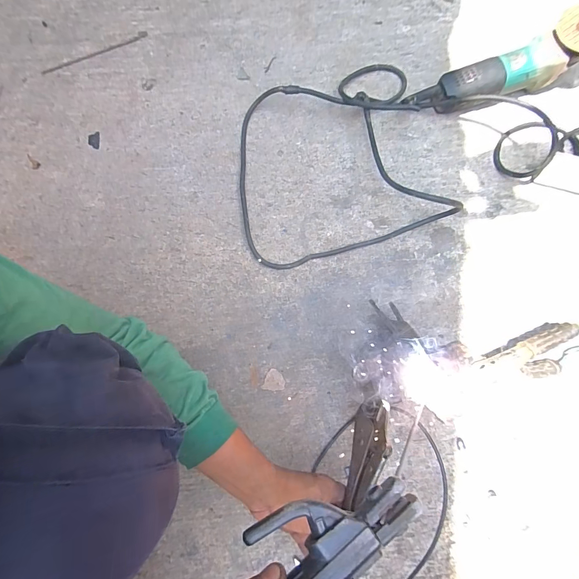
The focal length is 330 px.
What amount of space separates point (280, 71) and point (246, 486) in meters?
0.710

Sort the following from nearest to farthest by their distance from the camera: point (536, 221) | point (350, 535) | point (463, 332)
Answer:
point (350, 535), point (463, 332), point (536, 221)

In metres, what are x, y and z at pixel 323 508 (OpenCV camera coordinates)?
(0.023, 0.156, 0.229)

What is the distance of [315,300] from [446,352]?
22.0 centimetres

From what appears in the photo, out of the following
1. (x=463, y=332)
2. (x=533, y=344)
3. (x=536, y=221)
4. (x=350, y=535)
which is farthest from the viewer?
(x=536, y=221)

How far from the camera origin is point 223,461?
35.4 centimetres

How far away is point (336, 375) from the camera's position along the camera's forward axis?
0.526 meters

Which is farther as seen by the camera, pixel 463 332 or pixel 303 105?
pixel 303 105

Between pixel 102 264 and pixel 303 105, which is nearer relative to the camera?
pixel 102 264

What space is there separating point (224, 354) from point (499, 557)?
505 mm

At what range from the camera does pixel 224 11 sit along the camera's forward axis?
2.306 feet

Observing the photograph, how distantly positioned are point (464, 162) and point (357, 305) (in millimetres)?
342

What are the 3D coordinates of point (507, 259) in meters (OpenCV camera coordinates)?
(0.375, -0.048, 0.600)

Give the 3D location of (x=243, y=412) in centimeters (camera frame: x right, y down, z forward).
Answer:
(-7.3, 19.3, 50.7)

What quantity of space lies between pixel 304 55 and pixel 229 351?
0.591 metres

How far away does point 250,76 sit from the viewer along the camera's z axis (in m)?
0.664

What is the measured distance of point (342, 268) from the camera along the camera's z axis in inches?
22.53

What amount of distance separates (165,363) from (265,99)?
0.526m

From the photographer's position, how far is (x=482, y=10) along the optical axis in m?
0.839

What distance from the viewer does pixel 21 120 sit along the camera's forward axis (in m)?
0.629

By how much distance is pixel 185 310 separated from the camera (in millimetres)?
543

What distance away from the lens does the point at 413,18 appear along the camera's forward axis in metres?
0.728
